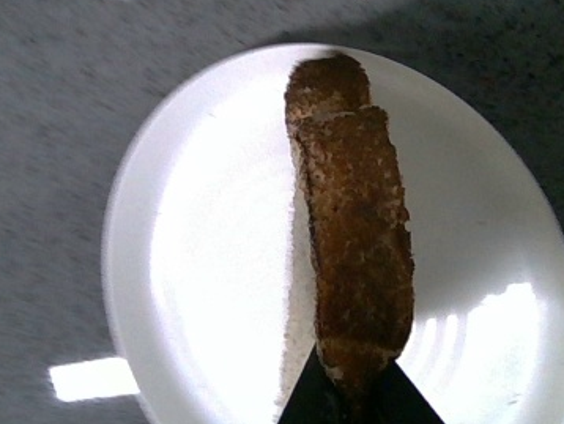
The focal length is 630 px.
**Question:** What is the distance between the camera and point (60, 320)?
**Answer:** Roughly 317 millimetres.

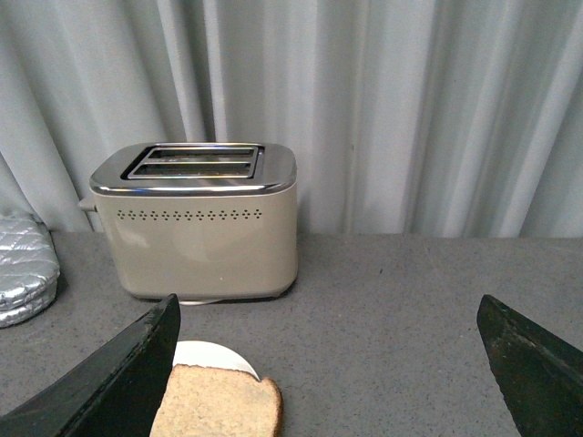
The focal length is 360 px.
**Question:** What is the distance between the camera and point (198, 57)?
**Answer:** Roughly 549 millimetres.

